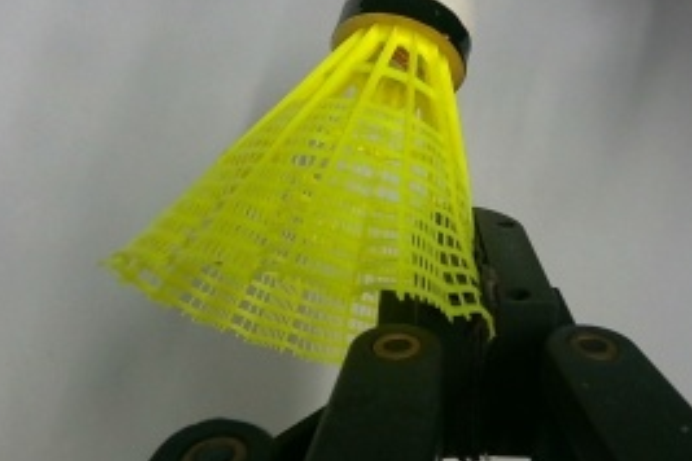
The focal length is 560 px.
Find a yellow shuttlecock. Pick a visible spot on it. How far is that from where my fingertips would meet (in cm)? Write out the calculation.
Where the fingertips would meet: at (457, 276), depth ≈ 11.4 cm
Yellow shuttlecock: at (320, 221), depth ≈ 7.8 cm
Forward = object depth − fingertip depth = 7.8 − 11.4 = -3.6 cm
Right of the fingertips ≈ -2.2 cm
Down from the fingertips ≈ -1.0 cm
Distance = √(forward² + right² + down²) = √((-3.6)² + (-2.2)² + (-1.0)²) = 4.3 cm
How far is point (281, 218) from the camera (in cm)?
7.8
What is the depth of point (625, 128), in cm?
19.5
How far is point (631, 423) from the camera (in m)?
0.059
